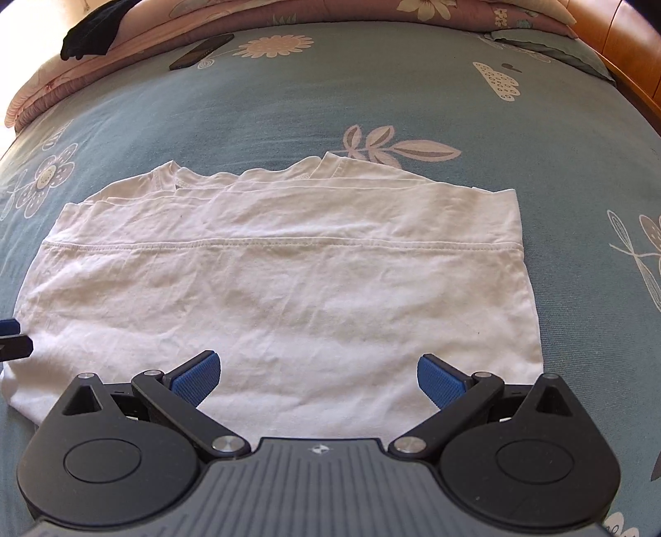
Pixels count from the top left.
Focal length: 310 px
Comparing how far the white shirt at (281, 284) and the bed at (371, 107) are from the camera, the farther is the bed.
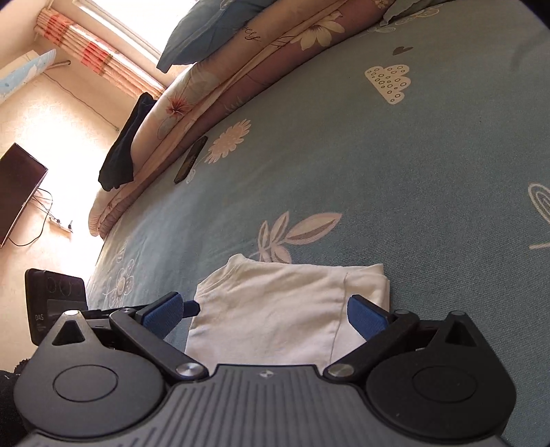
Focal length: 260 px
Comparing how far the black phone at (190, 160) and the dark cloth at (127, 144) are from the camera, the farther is the dark cloth.
